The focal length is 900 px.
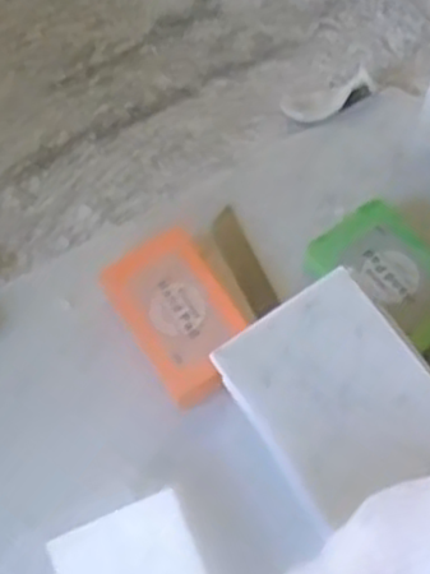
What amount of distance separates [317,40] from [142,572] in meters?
0.438

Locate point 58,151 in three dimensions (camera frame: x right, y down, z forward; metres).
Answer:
(-0.109, -0.095, 0.627)

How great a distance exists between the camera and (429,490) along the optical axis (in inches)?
11.65

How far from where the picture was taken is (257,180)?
1.952 feet

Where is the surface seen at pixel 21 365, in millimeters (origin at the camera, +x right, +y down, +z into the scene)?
(-115, 46, 540)

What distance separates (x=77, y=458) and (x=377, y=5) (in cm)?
38.7

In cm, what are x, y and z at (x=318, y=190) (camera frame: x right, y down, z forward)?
(6.7, -6.3, 58.2)

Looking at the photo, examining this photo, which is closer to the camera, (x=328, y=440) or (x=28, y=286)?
(x=328, y=440)

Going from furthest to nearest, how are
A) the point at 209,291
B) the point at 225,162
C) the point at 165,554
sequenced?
the point at 225,162 → the point at 209,291 → the point at 165,554

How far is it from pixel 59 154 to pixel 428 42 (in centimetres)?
27.4

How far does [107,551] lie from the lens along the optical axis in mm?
333

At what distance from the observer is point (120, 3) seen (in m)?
0.673

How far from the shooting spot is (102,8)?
672mm

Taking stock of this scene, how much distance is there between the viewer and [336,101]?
1.976 ft

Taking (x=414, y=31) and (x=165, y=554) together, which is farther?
(x=414, y=31)

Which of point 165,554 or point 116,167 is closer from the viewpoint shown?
point 165,554

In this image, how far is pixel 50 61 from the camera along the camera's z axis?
2.145 ft

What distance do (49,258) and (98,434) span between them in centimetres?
13.7

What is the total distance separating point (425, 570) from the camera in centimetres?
28.0

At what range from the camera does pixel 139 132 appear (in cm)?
62.5

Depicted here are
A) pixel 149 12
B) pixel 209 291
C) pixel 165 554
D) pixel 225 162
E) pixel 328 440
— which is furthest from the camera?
pixel 149 12

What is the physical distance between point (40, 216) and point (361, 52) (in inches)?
10.01

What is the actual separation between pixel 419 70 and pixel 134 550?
424mm
